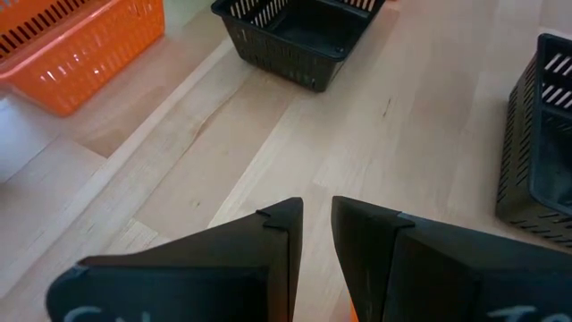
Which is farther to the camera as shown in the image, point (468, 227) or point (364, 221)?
point (468, 227)

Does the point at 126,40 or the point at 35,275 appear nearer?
the point at 35,275

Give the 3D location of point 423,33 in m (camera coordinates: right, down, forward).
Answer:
(0.154, -0.150, 0.329)

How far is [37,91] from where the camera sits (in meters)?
0.203

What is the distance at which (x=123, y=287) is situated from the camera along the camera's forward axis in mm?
37

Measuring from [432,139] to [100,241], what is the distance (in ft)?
0.871

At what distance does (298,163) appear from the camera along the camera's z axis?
8.98 inches

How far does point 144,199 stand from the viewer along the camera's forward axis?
20.5 cm

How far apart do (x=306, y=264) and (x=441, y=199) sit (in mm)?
117

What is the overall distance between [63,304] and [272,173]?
0.606ft

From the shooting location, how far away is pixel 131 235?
19.1 centimetres

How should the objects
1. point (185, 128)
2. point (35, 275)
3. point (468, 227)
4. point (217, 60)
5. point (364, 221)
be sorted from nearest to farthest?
point (364, 221) < point (35, 275) < point (468, 227) < point (185, 128) < point (217, 60)

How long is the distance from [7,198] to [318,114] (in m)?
0.238

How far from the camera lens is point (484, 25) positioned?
1.135 ft

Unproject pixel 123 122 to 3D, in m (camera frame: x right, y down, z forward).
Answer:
(-0.136, -0.034, 0.237)

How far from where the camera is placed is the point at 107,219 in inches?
7.69

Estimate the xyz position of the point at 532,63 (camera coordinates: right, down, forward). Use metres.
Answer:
(0.197, -0.081, 0.231)

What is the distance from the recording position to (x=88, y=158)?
0.717 ft

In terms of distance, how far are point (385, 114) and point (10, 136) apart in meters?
0.308

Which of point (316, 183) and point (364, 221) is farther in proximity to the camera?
point (316, 183)

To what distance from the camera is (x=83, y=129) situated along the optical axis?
232mm

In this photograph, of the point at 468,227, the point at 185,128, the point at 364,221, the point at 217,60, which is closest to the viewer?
the point at 364,221
